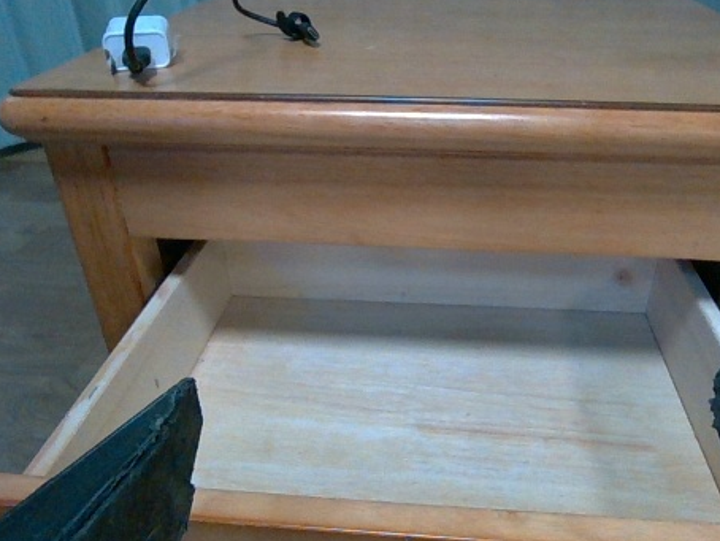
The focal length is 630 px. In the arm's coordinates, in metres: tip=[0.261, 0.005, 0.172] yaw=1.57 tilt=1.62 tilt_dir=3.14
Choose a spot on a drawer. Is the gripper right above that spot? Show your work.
Drawer: pixel (443, 522)
Where the gripper would land: below the picture
Offset right in the picture: about 0.006 m
Offset up in the picture: about 0.075 m
Picture right, in the arm's axes = (cos(yaw), sin(yaw)) = (cos(1.57), sin(1.57)) = (0.001, 1.000)
Picture up, in the arm's axes = (-sin(yaw), cos(yaw)) = (-1.000, 0.001)
Move = offset right * picture right + offset up * picture up = 0.006 * (0.001, 1.000) + 0.075 * (-1.000, 0.001) = (-0.075, 0.006) m
New position = tip + move = (0.261, 0.005) + (-0.075, 0.006) = (0.186, 0.011) m
Length of the move = sqrt((-0.075)^2 + 0.006^2) = 0.075 m
Lined up (within 0.02 m)? 0.075 >= 0.02, so no
